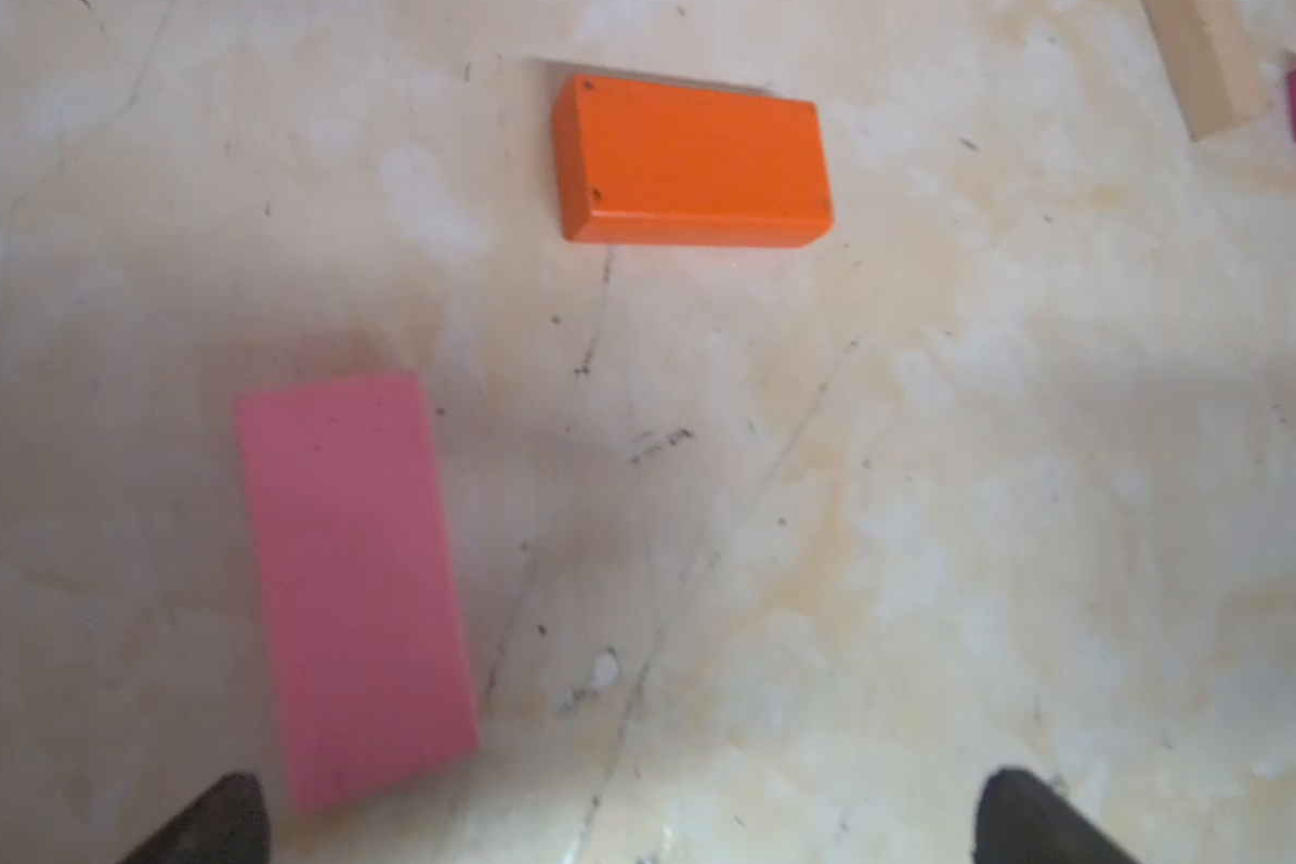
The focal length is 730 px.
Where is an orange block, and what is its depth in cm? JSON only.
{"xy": [684, 167], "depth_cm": 15.2}
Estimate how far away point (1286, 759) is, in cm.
22.5
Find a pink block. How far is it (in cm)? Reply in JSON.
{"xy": [338, 446], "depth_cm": 11.9}
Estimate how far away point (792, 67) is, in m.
0.187
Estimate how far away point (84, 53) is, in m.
0.125
